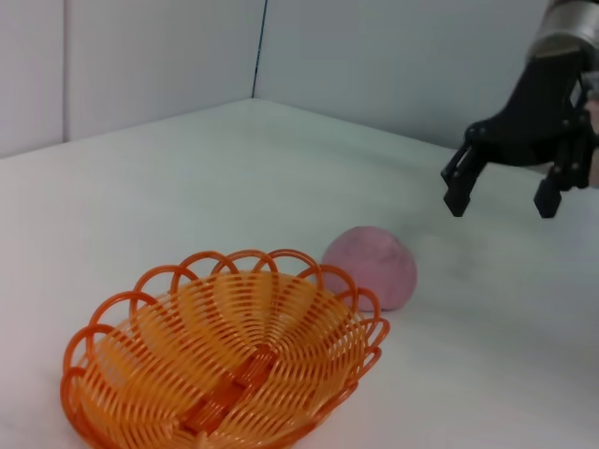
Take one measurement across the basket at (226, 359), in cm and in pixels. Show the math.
Physical size: about 13.8 cm
Edges: (65, 349), (380, 349)
Size in pixels = 380 - 65 = 315 px
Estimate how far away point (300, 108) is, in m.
0.841
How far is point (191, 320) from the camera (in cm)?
30.0
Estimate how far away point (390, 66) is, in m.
0.780
